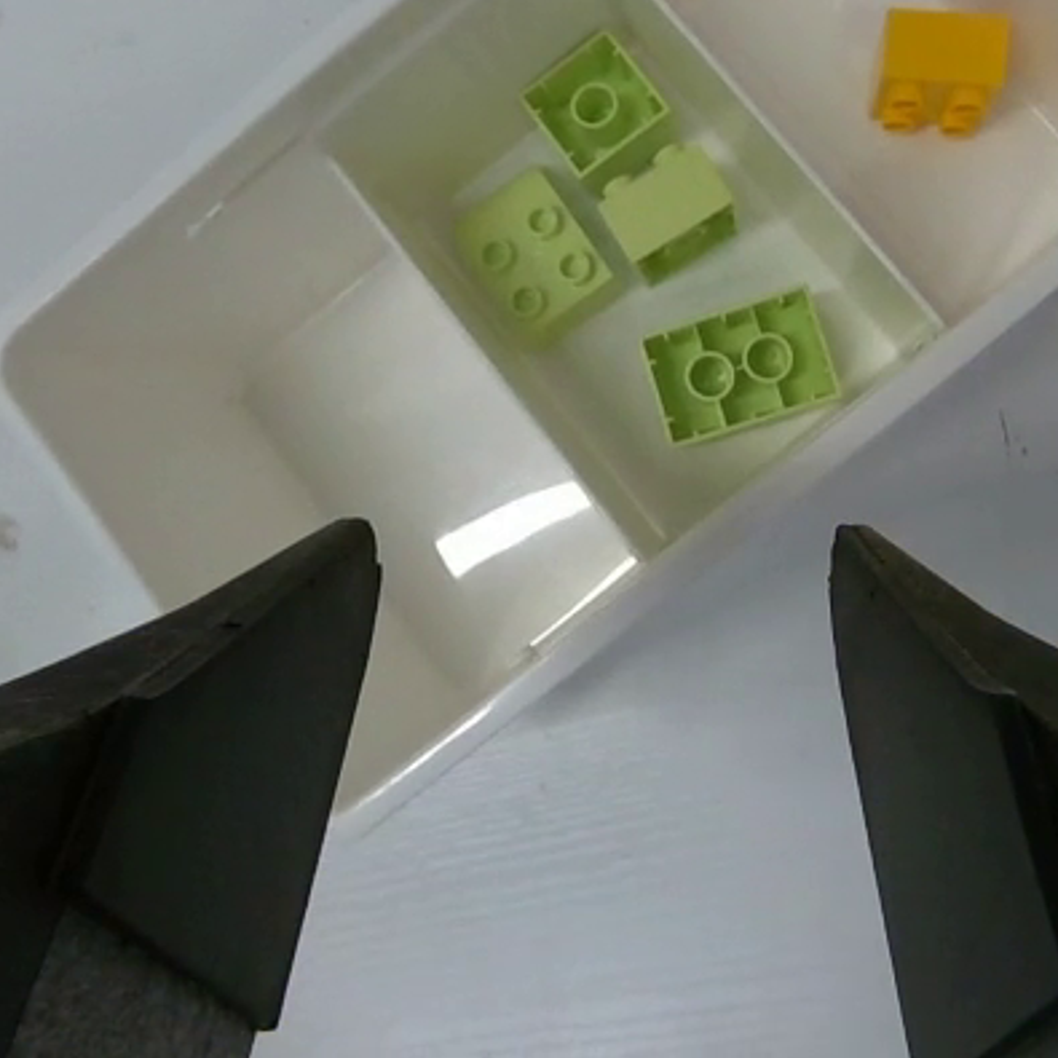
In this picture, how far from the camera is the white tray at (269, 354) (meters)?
approximately 0.319 meters
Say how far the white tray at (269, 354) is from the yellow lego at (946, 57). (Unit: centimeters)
approximately 21.2 centimeters
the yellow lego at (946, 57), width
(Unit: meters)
approximately 0.031 meters
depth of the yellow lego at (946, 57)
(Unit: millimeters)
approximately 272 millimeters
